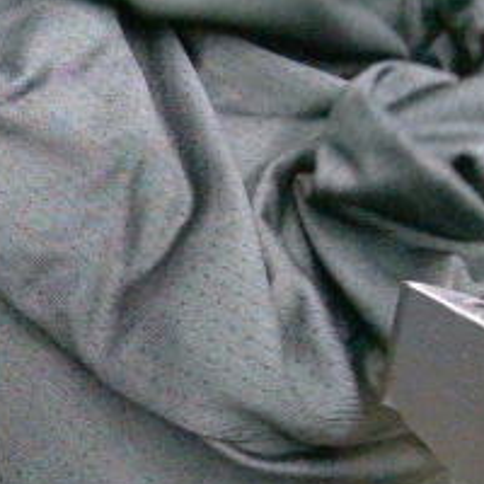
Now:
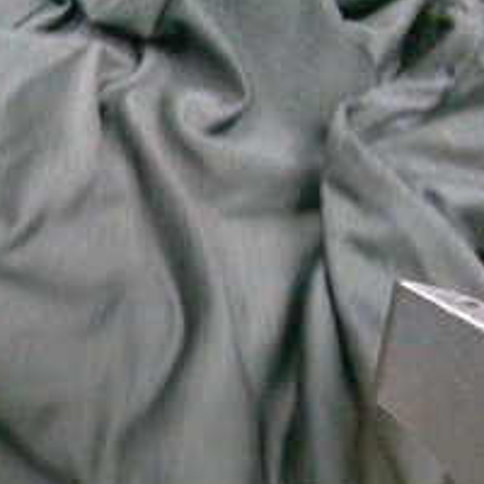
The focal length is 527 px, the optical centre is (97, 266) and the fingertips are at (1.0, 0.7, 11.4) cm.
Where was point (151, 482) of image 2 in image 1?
[149, 337]
